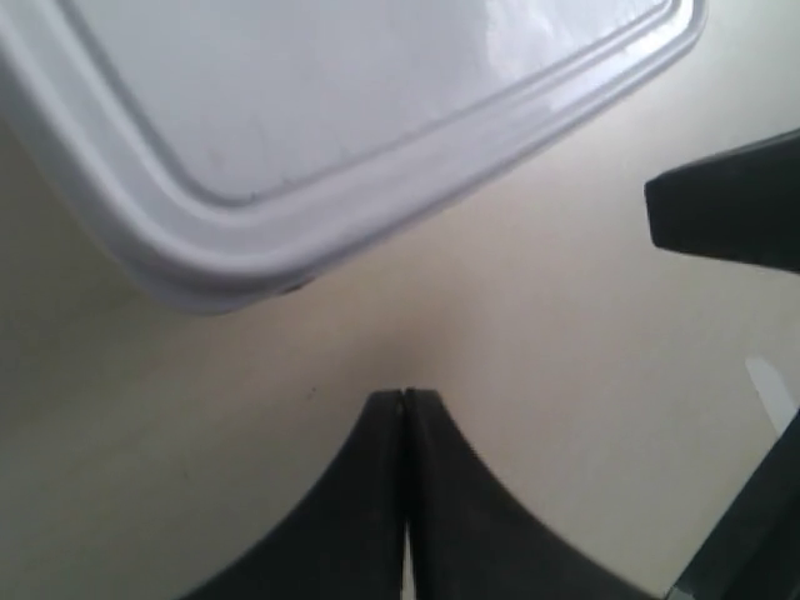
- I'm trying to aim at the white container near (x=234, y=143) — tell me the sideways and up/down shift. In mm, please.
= left 29, up 56
